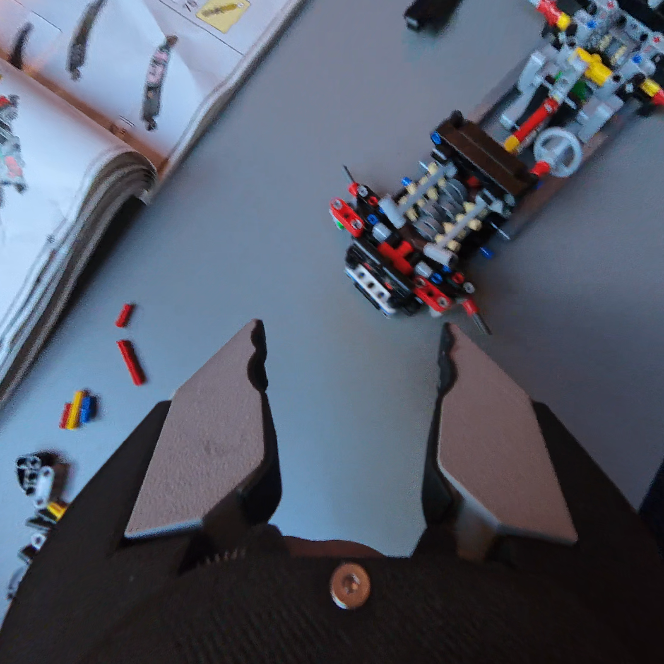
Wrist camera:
In this picture, how far from the camera is the instruction booklet at (64, 106)?
[a] 32.9 centimetres
[b] 21.5 centimetres
b
In this picture, how far from the camera is the brick-built chassis at (494, 179)?
[a] 69.3 centimetres
[b] 16.2 centimetres
[c] 33.5 centimetres
[d] 143.1 centimetres
b
In this picture, how far from the camera is pixel (505, 89)?
[a] 36.3 centimetres
[b] 21.5 centimetres
b
In this picture, how far from the camera is the loose red pins at (131, 362)?
[a] 4.5 centimetres
[b] 21.2 centimetres
[c] 12.7 centimetres
[d] 7.6 centimetres
b
In this picture, how far from the camera is pixel (553, 225)?
[a] 28.8 centimetres
[b] 14.2 centimetres
[c] 20.2 centimetres
c
In this picture, how far from the camera is pixel (488, 169)?
[a] 29.6 centimetres
[b] 53.5 centimetres
[c] 16.4 centimetres
c
I need the depth offset of pixel (32, 20) relative to pixel (630, 86), please.
[a] 25.2 centimetres
[b] 4.1 centimetres
[c] 7.5 centimetres
[d] 13.7 centimetres
c
What is the distance between the camera and pixel (385, 182)?
[a] 93.8 centimetres
[b] 45.4 centimetres
[c] 22.0 centimetres
c
